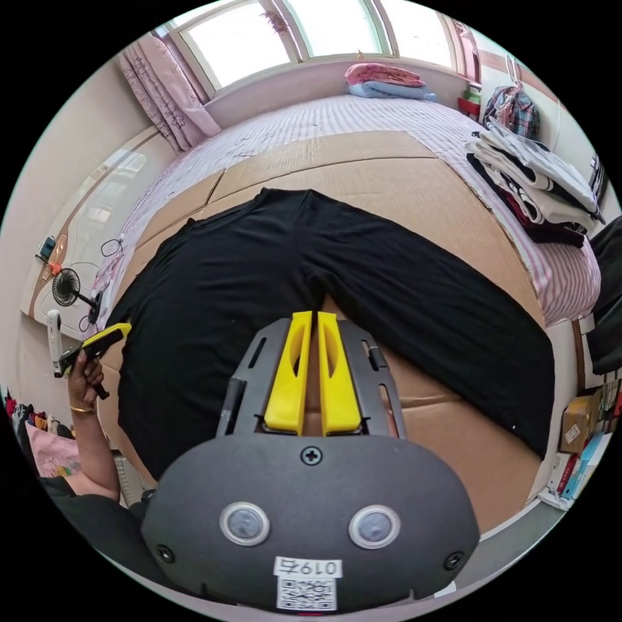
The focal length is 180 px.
what depth is the spot at pixel x=443, y=313 at
(Unit: centimeters)

22.7

what depth is the spot at pixel x=269, y=156 at
(Unit: centimeters)

58.5

what depth is the spot at pixel x=388, y=219 at
(Unit: centimeters)

31.4

